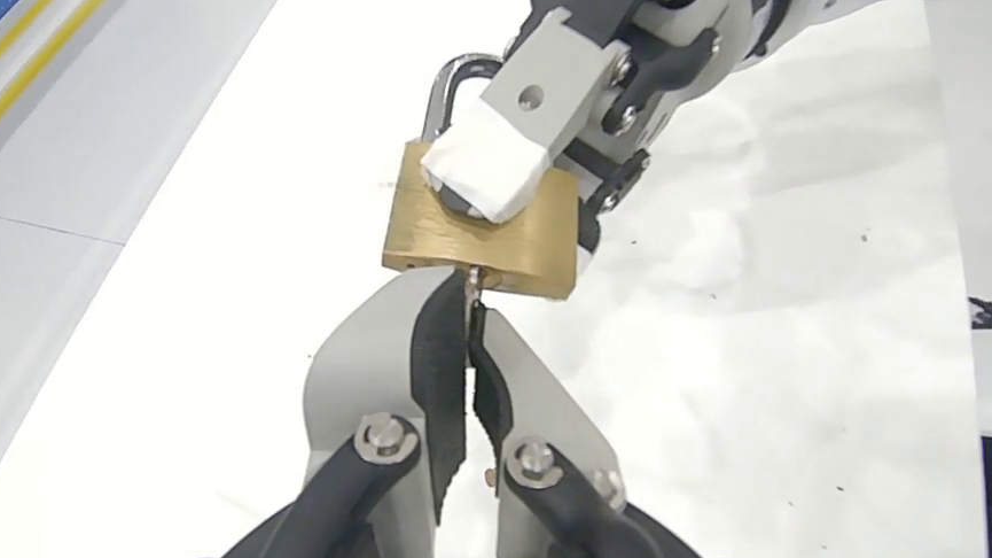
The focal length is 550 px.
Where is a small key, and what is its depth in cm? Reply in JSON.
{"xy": [469, 289], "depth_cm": 12.8}
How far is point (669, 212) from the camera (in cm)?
36.6
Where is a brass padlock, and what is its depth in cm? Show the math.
Location: (481, 235)
Endpoints: (393, 202), (576, 239)
Span in the image = √((576 - 393)² + (239 - 202)²) = 187 px
True span ≈ 4.4 cm
Distance from the camera = focal length × true span / span in the image = 550 × 4.4 / 187 = 12.9 cm
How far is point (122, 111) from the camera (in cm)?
155.7
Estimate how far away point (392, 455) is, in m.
0.086
